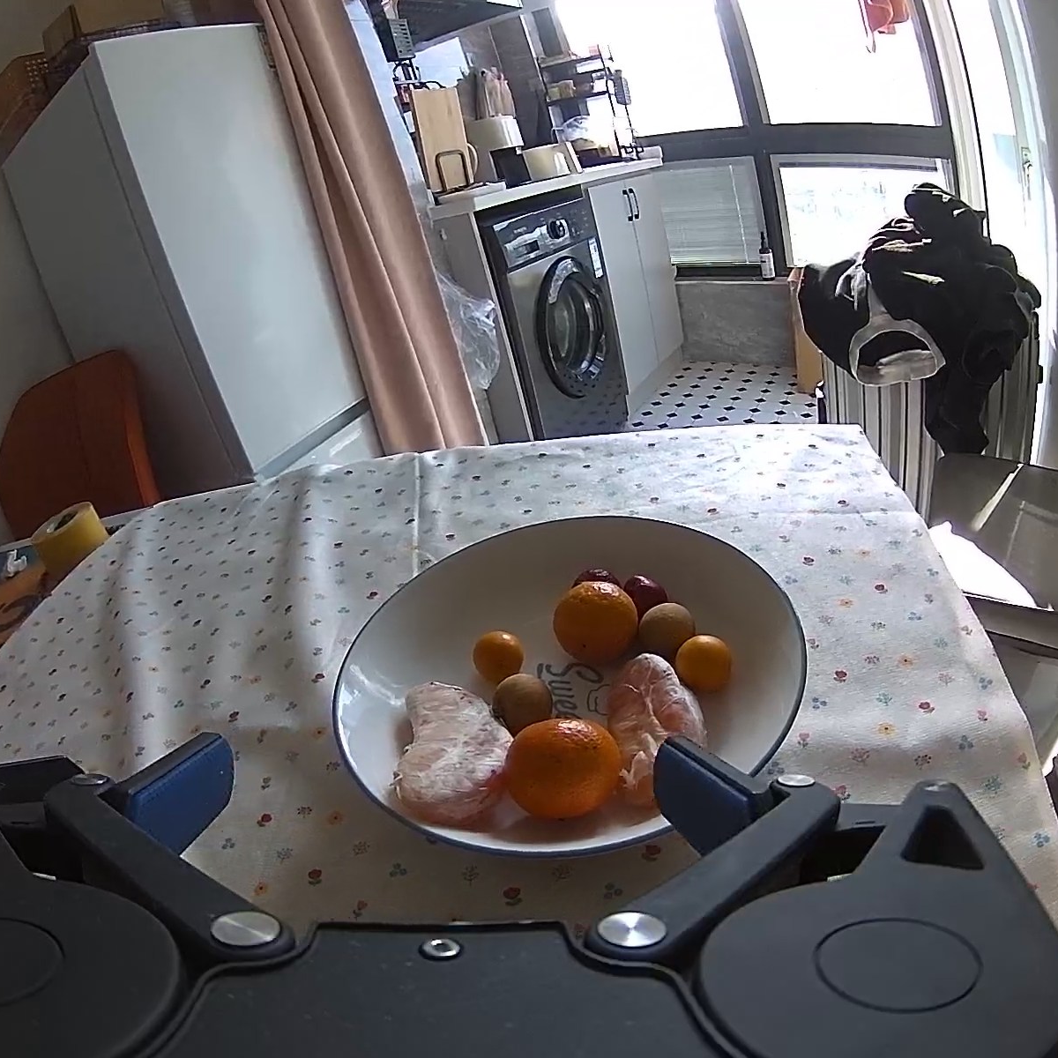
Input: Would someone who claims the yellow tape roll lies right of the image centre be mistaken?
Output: yes
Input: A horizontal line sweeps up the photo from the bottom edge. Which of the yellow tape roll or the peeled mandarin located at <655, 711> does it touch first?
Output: the peeled mandarin
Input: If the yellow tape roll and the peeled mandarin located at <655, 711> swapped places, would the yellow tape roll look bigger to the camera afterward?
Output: yes
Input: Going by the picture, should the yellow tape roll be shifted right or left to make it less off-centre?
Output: right
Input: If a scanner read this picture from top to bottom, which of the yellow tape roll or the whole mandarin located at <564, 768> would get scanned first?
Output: the yellow tape roll
